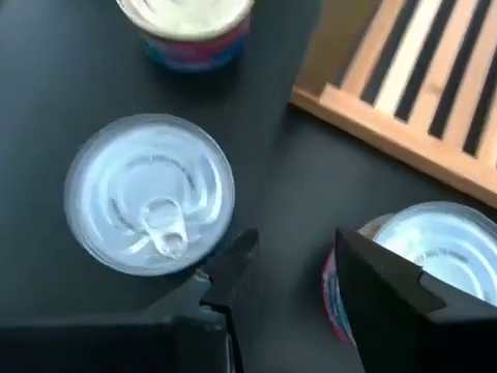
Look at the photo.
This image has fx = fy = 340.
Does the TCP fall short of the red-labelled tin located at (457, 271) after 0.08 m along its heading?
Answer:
nope
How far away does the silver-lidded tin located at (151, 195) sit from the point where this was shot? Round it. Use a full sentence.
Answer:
The depth at the silver-lidded tin located at (151, 195) is 0.18 m.
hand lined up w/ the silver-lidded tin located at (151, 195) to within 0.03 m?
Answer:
nope
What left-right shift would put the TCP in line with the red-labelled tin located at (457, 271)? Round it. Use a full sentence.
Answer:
The side-to-side move that centers the gripper on the red-labelled tin located at (457, 271) is 0.08 m to the right.
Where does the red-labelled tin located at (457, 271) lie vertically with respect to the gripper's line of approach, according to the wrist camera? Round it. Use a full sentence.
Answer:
The TCP, moving up or down in the tool frame to center on the red-labelled tin located at (457, 271), needs to go 0.04 m down.
